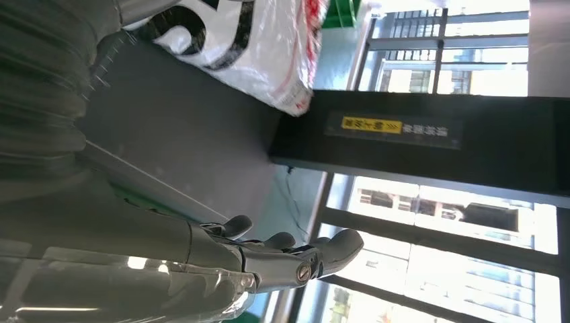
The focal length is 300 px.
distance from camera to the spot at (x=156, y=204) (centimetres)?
17.6 centimetres
